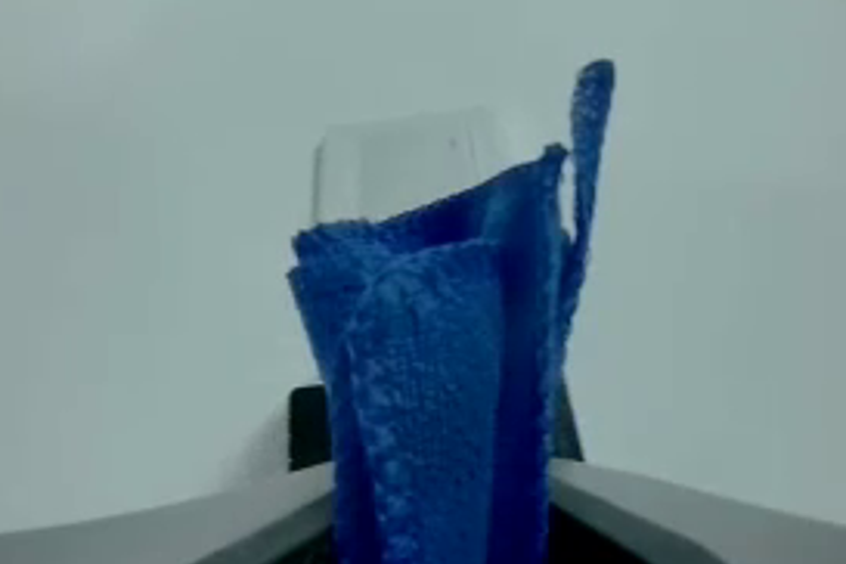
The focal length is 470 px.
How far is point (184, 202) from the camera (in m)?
0.19
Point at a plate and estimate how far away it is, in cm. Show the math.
Location: (407, 165)
Edge pixels: (311, 180), (516, 151)
Size in pixels = sqrt((516 - 311)**2 + (180 - 151)**2) = 207 px
True size ~ 8.9 cm
Depth = focal length * true size / size in pixels = 470 * 8.9 / 207 = 20.2 cm
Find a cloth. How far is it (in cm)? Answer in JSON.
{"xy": [447, 438], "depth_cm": 6.6}
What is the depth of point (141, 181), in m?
0.20
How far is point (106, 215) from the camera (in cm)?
19.1
